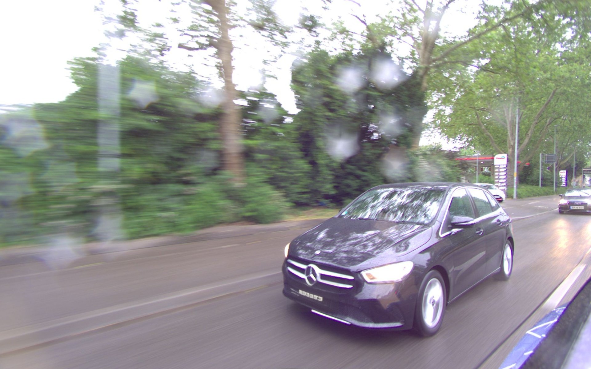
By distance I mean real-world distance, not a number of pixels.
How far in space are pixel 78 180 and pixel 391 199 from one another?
21.0 ft

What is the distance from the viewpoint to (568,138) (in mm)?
53806

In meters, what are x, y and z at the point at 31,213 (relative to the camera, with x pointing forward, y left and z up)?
(6.14, 5.23, -0.63)

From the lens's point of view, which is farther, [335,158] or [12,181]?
[335,158]

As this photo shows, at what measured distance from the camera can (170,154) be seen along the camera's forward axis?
333 inches

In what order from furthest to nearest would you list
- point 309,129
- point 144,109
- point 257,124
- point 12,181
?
point 309,129, point 257,124, point 144,109, point 12,181

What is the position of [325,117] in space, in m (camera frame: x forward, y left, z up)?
(12.49, -1.37, 2.49)

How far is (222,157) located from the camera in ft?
33.5

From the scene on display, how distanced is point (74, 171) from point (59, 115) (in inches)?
46.4

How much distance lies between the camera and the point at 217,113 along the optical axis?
10173 mm

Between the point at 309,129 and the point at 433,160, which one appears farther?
the point at 433,160

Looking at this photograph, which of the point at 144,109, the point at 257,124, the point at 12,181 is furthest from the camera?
the point at 257,124

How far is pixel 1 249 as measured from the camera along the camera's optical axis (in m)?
5.72

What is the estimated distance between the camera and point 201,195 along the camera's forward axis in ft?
27.6

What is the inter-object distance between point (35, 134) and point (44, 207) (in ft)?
4.74

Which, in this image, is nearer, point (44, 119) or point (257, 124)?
point (44, 119)

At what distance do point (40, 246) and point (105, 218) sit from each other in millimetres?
1198

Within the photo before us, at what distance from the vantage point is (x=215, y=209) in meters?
8.42

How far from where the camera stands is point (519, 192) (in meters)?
30.7

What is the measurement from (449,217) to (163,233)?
6.33 m

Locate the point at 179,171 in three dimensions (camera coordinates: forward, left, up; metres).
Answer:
(8.72, 3.20, 0.27)

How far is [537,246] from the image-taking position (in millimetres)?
7426

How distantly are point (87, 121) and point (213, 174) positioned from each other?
12.9 ft
